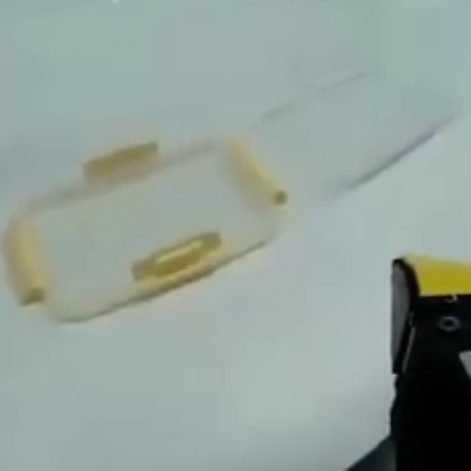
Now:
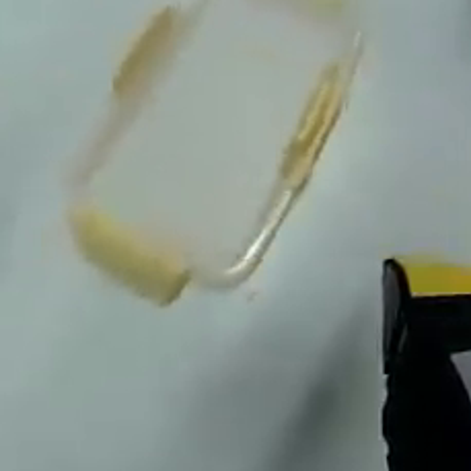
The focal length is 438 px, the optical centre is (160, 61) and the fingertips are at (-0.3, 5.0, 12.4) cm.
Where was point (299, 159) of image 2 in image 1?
[150, 276]
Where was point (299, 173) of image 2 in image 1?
[146, 285]
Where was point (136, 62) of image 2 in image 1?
[113, 163]
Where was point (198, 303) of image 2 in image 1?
[39, 317]
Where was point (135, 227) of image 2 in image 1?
[39, 253]
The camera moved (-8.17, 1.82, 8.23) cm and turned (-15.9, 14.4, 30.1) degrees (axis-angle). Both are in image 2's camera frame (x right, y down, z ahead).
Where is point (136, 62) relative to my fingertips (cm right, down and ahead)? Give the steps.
In image 1: (113, 163)
Lens distortion: small
With the camera's turn undone = (113, 163) rotated by (15.9, -14.4, -30.1) degrees = (32, 85)
Disparity in x = 32 - 136 = -104 px
Pixels from centre = 32 - 160 = -128 px
Depth = (focal length * move right - pixels from centre * move ahead) / disparity = (438 * (-8.17) - (-128) * 8.23) / (-104) = (-3578.46 - (-1053.44)) / (-104) = -2525.02 / (-104) = 24.3 cm
Right of the camera = (x - centre x) * depth / focal length = (136 - 160) * 24.3 / 438 = -1.3 cm
Down from the camera = (y - centre y) * depth / focal length = (62 - 61) * 24.3 / 438 = 0.1 cm
Offset = (right, down, depth) - fingertips = (-1.3, 0.1, 24.3) - (-0.3, 5.0, 12.4) = (-1.0, -4.9, 11.9) cm
If I closed now, would that point be between the fingertips? no
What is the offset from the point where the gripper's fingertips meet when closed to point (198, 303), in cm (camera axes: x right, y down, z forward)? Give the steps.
In image 1: (39, 317)
Lens distortion: noticeable, but triangulation still works here
With the camera's turn undone = (39, 317) rotated by (15.9, -14.4, -30.1) degrees = (50, 238)
Disparity in x = 50 - 198 = -148 px
Pixels from centre = 50 - 160 = -110 px
Depth = (focal length * move right - pixels from centre * move ahead) / disparity = (438 * (-8.17) - (-110) * 8.23) / (-148) = (-3578.46 - (-905.3)) / (-148) = -2673.16 / (-148) = 18.1 cm
Right of the camera ~ 1.8 cm
Down from the camera ~ 11.3 cm
Offset = (right, down, depth) - fingertips = (1.8, 11.3, 18.1) - (-0.3, 5.0, 12.4) = (2.1, 6.3, 5.7) cm
If I closed now, would that point be between the fingertips? no
